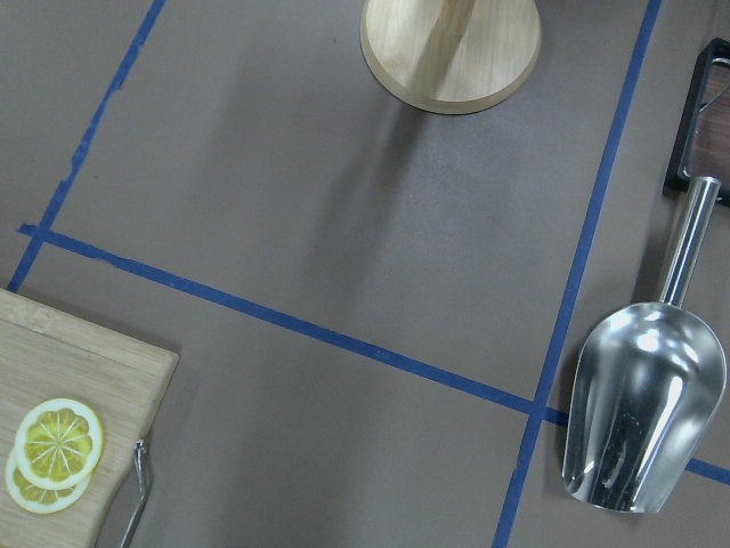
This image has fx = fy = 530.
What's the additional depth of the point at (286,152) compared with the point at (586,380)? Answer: Approximately 56 mm
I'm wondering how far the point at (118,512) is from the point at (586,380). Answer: Approximately 338 mm
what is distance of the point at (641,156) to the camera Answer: Approximately 425 mm
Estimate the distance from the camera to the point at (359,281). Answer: Approximately 402 mm
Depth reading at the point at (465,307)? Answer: Approximately 399 mm
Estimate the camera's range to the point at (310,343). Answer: Approximately 392 mm
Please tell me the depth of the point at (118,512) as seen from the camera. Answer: Approximately 365 mm
